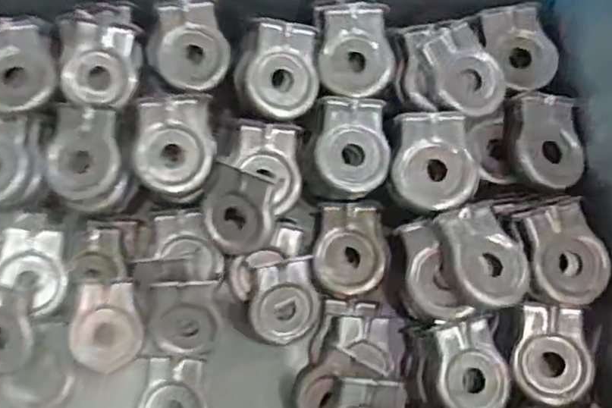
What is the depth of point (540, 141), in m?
0.750
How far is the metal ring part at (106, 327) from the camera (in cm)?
78.3
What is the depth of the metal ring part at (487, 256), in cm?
71.9
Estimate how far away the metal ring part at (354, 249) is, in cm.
80.3
